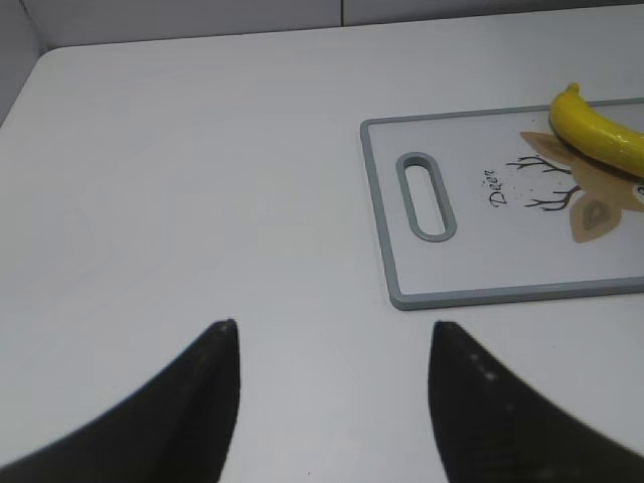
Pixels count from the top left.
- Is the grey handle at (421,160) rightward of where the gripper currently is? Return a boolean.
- True
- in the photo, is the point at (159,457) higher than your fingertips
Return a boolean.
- False.
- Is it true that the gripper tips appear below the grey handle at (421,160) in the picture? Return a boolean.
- True.
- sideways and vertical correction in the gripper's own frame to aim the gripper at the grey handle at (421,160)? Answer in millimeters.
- It's 90 mm right and 36 mm down.
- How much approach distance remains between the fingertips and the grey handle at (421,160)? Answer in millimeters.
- About 374 mm, forward only.
